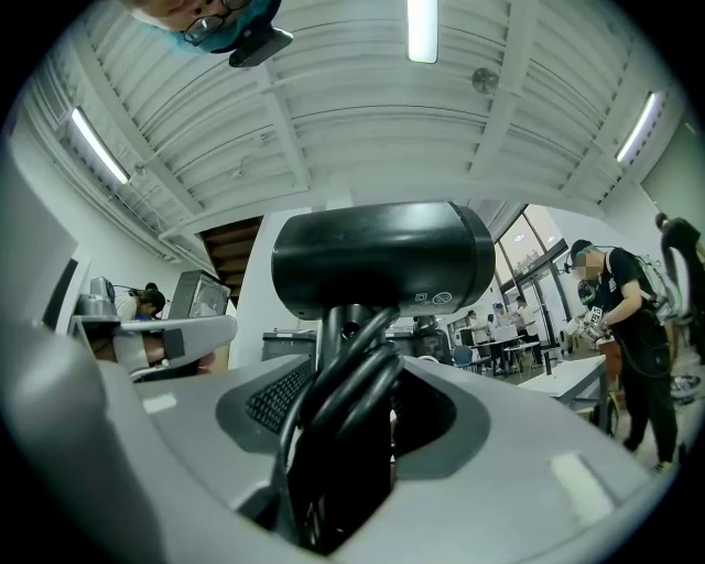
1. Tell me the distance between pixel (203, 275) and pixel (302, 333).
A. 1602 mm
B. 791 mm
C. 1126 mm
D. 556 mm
A
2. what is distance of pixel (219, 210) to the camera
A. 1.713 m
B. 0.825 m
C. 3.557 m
A
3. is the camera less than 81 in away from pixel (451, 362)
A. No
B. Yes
B
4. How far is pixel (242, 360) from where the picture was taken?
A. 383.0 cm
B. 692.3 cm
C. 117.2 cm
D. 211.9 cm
C
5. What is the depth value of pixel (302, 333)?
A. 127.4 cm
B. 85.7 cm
A
